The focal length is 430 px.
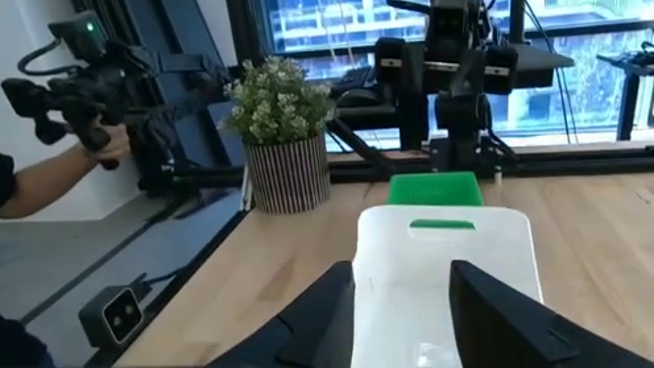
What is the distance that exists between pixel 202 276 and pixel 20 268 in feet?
8.437

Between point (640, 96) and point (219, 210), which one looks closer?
point (219, 210)

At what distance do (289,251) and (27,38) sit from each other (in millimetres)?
2576

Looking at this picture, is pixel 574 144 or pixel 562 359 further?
pixel 574 144

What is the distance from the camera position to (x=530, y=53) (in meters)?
0.537

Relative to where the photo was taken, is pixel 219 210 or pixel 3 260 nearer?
pixel 219 210

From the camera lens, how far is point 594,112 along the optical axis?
3.121 metres

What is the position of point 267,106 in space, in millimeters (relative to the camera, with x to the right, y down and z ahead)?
(-85, -112, 634)

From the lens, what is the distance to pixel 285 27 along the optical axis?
3353mm

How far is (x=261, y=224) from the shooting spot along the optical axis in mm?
672

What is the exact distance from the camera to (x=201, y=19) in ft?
10.133

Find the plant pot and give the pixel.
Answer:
(288, 176)

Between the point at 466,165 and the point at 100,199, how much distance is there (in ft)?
9.297

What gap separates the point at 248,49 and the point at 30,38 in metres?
2.296

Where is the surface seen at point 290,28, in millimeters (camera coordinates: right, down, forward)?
(-266, -1184, 3346)

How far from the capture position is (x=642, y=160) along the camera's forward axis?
0.695 meters

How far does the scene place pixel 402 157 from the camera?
83.3cm

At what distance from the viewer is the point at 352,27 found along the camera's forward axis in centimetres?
322.0
